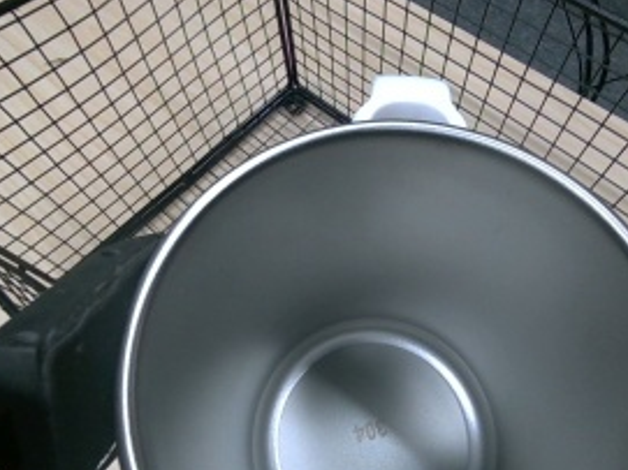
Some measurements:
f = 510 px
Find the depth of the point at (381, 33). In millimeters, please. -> roughly 376 millimeters
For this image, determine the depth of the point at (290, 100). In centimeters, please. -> roughly 35.1 centimeters
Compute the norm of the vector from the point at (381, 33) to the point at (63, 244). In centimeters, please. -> roughly 26.3 centimeters
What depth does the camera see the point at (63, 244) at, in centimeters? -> roughly 31.3 centimeters
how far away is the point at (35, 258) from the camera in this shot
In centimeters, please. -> roughly 31.4 centimeters
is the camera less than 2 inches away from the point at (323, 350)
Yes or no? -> no
